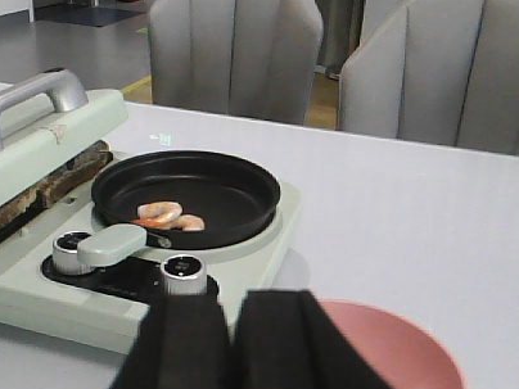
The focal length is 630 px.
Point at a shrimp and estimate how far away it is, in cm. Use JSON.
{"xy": [159, 215], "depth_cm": 51.6}
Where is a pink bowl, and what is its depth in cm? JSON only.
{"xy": [414, 362], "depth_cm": 40.9}
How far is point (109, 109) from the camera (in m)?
0.59
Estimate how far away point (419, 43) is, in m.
1.28
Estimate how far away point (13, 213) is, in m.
0.51
